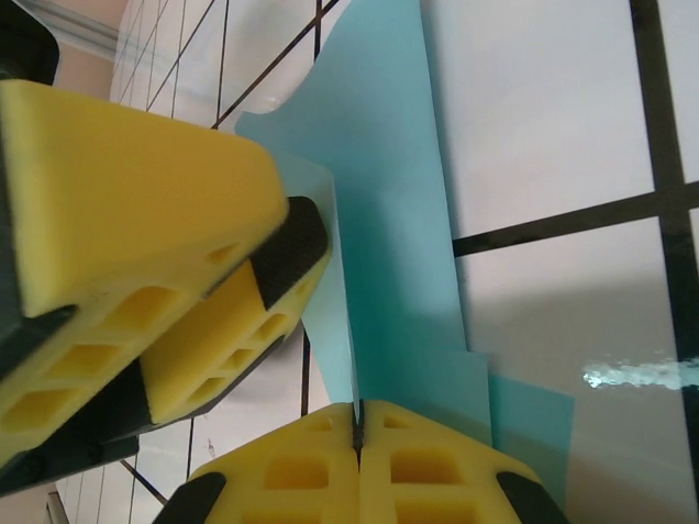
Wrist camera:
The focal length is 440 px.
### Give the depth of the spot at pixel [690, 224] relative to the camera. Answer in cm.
6.4 centimeters

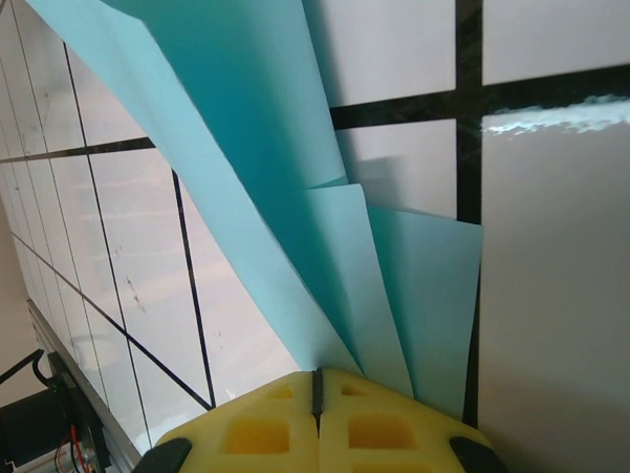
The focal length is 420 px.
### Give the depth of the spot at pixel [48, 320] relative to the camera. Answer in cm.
49.9 centimeters

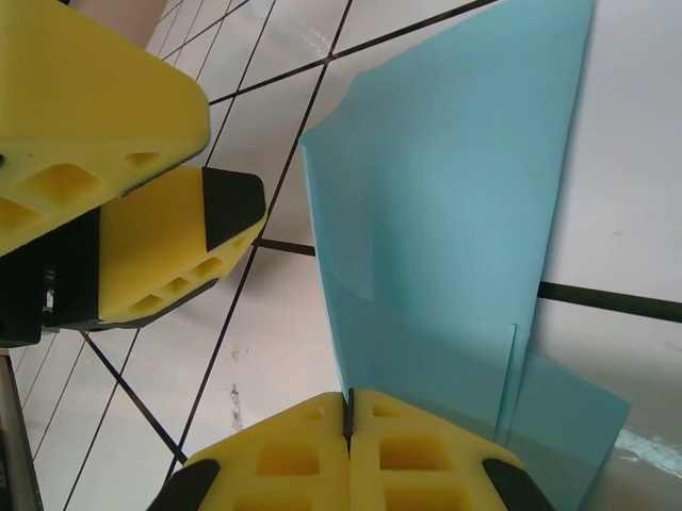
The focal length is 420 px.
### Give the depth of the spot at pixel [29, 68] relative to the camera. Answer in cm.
6.8 centimeters

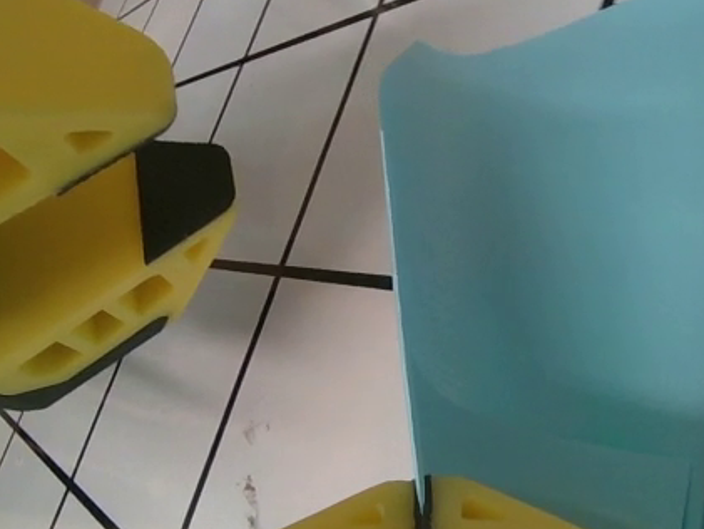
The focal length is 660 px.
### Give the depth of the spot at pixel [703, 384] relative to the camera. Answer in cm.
10.4 centimeters

